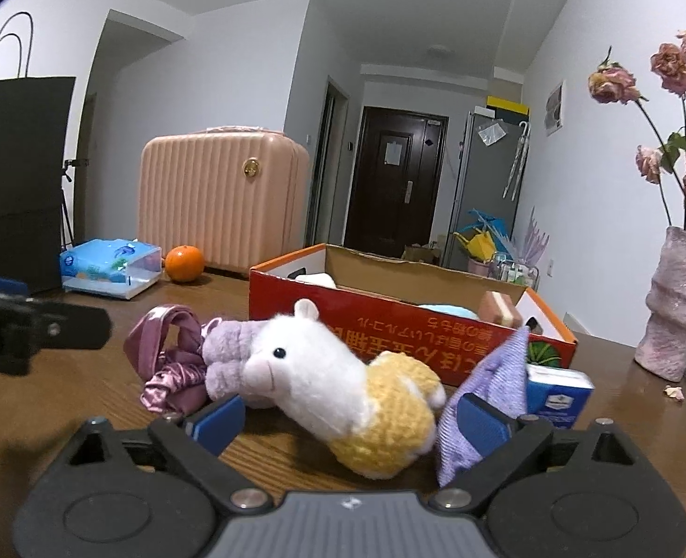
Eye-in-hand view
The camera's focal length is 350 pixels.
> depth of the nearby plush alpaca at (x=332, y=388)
Approximately 17.6 centimeters
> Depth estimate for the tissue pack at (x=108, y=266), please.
Approximately 38.4 centimeters
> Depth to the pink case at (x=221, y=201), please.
Approximately 52.6 centimeters
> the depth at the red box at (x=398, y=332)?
Approximately 31.0 centimeters
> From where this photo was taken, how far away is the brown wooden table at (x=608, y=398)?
Approximately 30.5 centimeters
